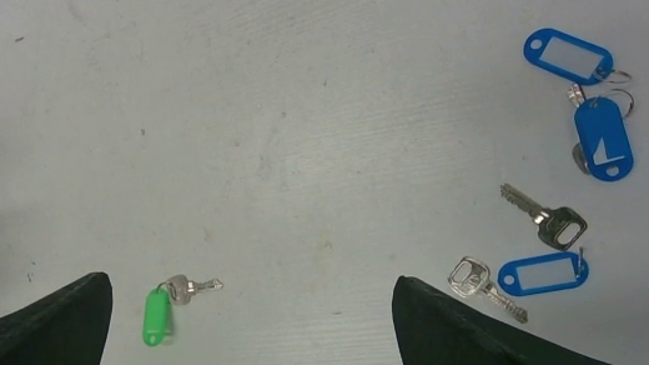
In a camera frame with z pointing forward, is the z-offset from the green tag at (159,305) to the blue-tagged key at (597,118) positive or negative? Return JSON. -> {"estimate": "negative"}
If you're looking at the small silver key at (469,279) in the image and want to look at the green tag at (159,305) next, which way do you shift your gaze, left or right? Return JSON. -> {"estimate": "left"}
Which way should the gripper move sideways to bump into the green tag at (159,305), right or left, from the camera's view? Return JSON. -> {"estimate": "left"}
Suppose someone at the camera is told the blue-tagged key at (597,118) is leftward of the small silver key at (469,279). Were they told the truth? Return JSON. -> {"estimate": "no"}
If objects in the photo were listed from top to bottom, which of the small silver key at (469,279) or the blue-tagged key at (597,118) would come earlier? Return JSON. -> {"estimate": "the blue-tagged key"}
